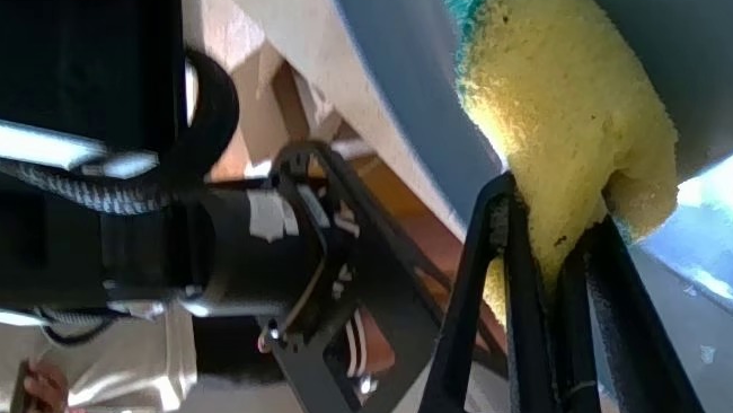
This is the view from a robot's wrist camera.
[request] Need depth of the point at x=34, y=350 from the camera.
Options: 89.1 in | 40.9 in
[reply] 40.9 in
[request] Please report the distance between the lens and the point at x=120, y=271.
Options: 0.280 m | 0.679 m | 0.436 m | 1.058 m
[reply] 0.436 m
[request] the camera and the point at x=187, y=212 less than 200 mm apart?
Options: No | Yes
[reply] No
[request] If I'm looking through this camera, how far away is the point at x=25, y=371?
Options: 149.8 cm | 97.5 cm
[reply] 97.5 cm
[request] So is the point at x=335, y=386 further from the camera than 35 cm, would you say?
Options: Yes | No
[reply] Yes
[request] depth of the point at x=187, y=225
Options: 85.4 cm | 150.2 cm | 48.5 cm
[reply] 48.5 cm
